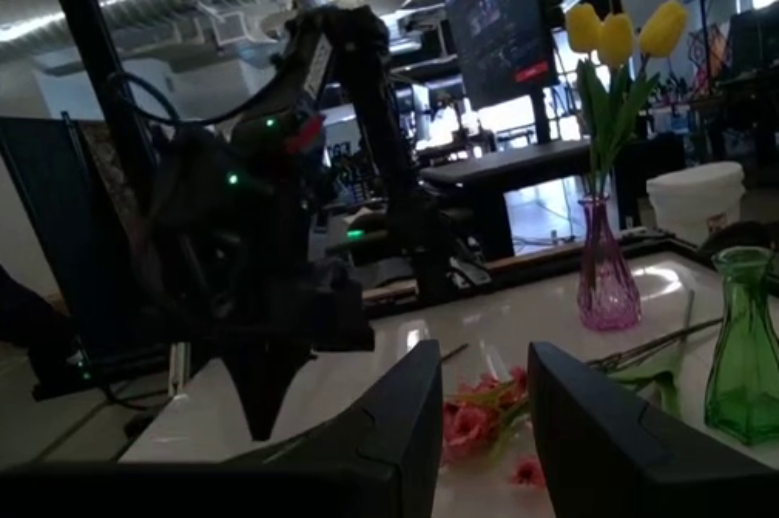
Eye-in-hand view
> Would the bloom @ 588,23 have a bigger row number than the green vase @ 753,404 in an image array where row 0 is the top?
No
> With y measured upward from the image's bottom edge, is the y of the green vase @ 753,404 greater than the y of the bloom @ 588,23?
No
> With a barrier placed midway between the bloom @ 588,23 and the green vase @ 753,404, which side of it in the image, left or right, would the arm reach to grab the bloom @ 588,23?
Left
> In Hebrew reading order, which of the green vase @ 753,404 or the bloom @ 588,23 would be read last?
The bloom
